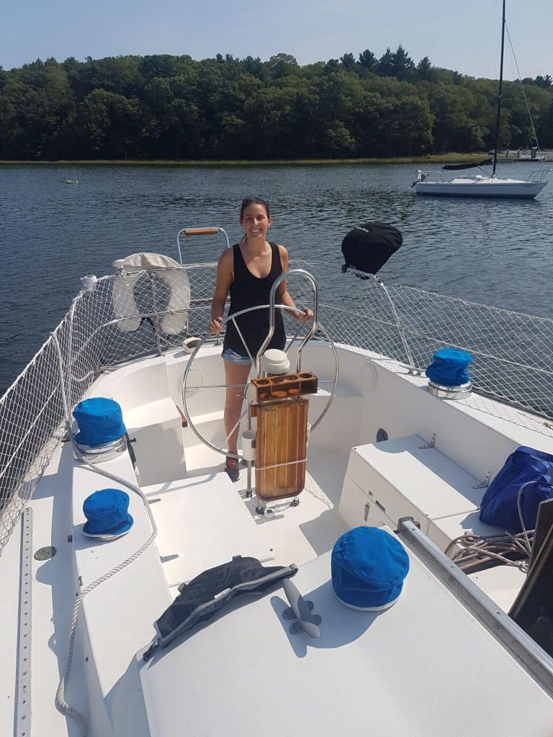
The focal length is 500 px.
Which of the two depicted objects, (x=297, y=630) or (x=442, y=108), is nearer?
(x=297, y=630)

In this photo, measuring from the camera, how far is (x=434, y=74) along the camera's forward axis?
224 ft

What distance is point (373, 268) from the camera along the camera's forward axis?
2.88 metres

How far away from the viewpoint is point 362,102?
145ft

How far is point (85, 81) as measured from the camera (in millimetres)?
47312

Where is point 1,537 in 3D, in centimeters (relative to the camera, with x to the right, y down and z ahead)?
(-98, 60, 180)

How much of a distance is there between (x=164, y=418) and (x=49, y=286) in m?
8.70

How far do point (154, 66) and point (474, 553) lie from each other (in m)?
59.0

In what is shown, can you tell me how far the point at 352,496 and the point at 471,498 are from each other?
59cm

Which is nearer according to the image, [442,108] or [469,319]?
[469,319]

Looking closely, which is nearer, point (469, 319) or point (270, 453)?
point (270, 453)

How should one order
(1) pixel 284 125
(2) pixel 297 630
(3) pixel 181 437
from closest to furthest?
(2) pixel 297 630, (3) pixel 181 437, (1) pixel 284 125

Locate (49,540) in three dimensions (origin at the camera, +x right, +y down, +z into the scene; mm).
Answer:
(-787, 595, 1747)

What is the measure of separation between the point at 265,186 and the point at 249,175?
5788mm

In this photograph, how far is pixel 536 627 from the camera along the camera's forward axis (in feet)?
3.74

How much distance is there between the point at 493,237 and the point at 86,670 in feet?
55.5

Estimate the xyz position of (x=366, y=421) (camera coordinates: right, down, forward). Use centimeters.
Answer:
(56, 33, 317)

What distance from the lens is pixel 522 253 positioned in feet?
44.5

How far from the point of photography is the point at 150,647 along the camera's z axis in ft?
3.58

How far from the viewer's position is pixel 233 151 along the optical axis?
140ft

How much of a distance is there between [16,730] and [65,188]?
88.7ft

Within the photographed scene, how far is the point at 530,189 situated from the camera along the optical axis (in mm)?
23266

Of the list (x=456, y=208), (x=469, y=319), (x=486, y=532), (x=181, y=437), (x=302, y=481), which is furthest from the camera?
(x=456, y=208)
